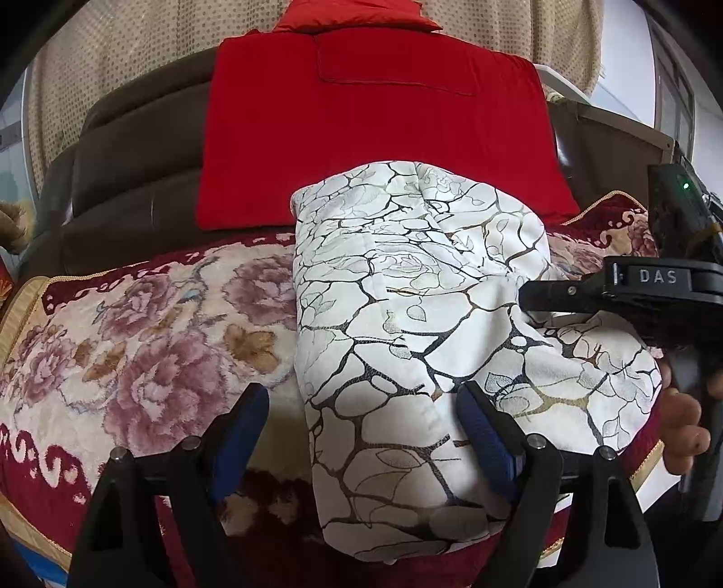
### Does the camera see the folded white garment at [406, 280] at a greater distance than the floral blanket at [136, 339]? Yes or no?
no

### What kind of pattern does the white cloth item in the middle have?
It has dark, crackle-like lines forming stone shapes, with outlined flowers and leaves.

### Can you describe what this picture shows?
A gripper with dark jaws faces a sofa draped with floral and red fabric, where a white patterned cloth item lies, while a hand holds a black device marked DAS on the right.

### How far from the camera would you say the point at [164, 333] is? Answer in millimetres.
roughly 232 mm

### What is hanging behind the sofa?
A beige patterned curtain

